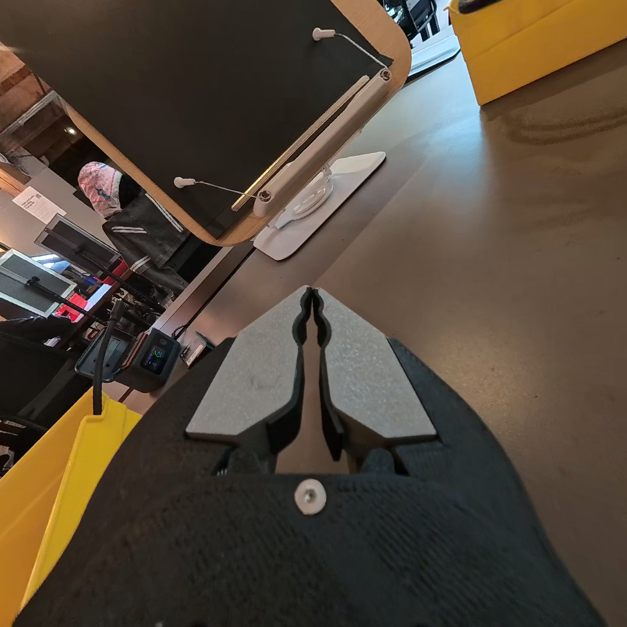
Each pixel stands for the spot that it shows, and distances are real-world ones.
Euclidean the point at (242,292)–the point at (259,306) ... 7 cm
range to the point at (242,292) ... 39 cm
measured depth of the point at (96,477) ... 14 cm
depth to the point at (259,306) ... 34 cm
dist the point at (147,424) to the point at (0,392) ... 218 cm
